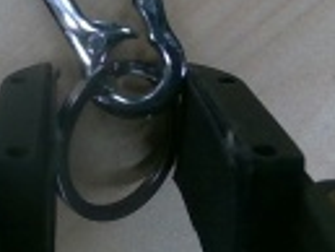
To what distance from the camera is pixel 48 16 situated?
10.6 cm

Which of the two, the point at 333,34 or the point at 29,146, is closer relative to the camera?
the point at 29,146

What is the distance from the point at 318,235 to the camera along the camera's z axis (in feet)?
0.23

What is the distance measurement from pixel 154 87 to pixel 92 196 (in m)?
0.04

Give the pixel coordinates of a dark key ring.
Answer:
(99, 180)

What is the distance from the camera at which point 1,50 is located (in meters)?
0.11

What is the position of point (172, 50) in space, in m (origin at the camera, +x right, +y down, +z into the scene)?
(0.000, -0.012, 0.089)

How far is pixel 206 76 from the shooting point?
0.09 metres

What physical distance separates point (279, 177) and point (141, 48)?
0.129 ft

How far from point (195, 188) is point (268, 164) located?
0.060ft

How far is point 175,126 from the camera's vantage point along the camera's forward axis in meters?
0.10

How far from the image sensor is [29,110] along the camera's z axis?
0.08 meters

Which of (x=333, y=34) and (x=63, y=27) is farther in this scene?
(x=333, y=34)

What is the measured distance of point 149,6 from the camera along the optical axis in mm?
87

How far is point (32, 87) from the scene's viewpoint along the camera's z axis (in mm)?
82

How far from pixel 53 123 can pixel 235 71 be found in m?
0.05

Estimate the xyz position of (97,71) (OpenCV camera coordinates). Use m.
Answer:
(-0.011, -0.009, 0.088)
